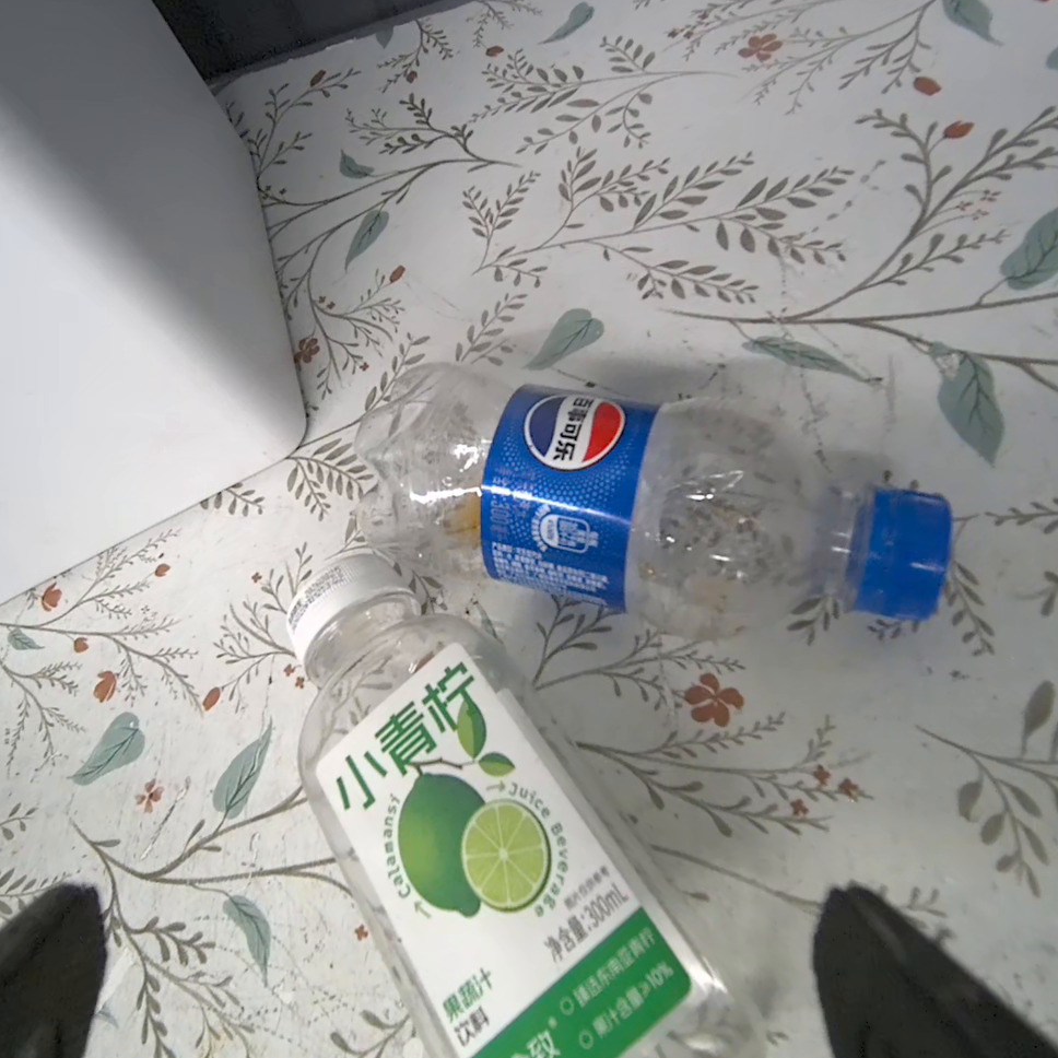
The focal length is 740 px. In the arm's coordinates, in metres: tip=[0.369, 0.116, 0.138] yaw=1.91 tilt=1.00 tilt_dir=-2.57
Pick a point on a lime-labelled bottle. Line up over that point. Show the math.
Lime-labelled bottle: pixel (589, 1035)
Where the gripper would land: (580, 926)
Gap right in the picture ≈ 0.000 m
Gap up in the picture ≈ -0.019 m
Picture right, in the arm's axes = (cos(yaw), sin(yaw)) = (cos(1.91), sin(1.91)) = (-0.333, 0.943)
Picture up, in the arm's axes = (-sin(yaw), cos(yaw)) = (-0.943, -0.333)
Move = gap right × picture right + gap up × picture up = 0.000 × (-0.333, 0.943) + (-0.019) × (-0.943, -0.333) = (0.018, 0.006) m
New position = tip + move = (0.369, 0.116) + (0.018, 0.006) = (0.387, 0.122) m
Distance to move = √(0.018² + 0.006²) = 0.019 m
Lined up to begin with (within 0.02 m)? 0.019 < 0.02, so yes
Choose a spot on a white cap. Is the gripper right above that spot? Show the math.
White cap: pixel (356, 575)
Where the gripper would land: (580, 926)
Gap right in the picture ≈ -0.062 m
Gap up in the picture ≈ 0.090 m
Picture right, in the arm's axes = (cos(yaw), sin(yaw)) = (cos(1.91), sin(1.91)) = (-0.333, 0.943)
Picture up, in the arm's axes = (-sin(yaw), cos(yaw)) = (-0.943, -0.333)
Move = gap right × picture right + gap up × picture up = -0.062 × (-0.333, 0.943) + 0.090 × (-0.943, -0.333) = (-0.064, -0.088) m
New position = tip + move = (0.369, 0.116) + (-0.064, -0.088) = (0.305, 0.028) m
Distance to move = √((-0.064)² + (-0.088)²) = 0.109 m
Lined up (within 0.02 m)? 0.109 ≥ 0.02, so no
